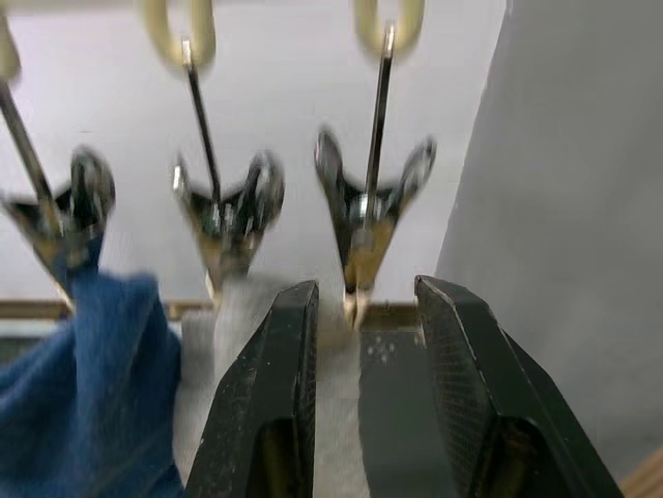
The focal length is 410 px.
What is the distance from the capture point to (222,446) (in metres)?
0.06

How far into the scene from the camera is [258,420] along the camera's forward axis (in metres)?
0.06

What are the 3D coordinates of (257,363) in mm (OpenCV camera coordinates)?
(-14, 21, 72)

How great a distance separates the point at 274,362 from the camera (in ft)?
0.23

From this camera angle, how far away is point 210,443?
6.1cm

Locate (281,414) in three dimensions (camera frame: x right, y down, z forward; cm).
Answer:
(-0.8, 2.6, 6.2)

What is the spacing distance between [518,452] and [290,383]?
37 millimetres

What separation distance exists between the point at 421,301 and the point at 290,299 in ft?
0.11

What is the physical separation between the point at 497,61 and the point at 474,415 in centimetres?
86.2

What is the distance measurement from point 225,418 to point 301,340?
18 millimetres

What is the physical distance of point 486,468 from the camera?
0.07 meters

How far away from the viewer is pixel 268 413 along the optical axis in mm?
62

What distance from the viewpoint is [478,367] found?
0.222 feet

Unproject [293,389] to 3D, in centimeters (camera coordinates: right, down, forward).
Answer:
(-0.7, 2.3, 6.5)

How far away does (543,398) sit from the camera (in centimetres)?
6.5

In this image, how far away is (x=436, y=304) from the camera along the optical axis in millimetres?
90
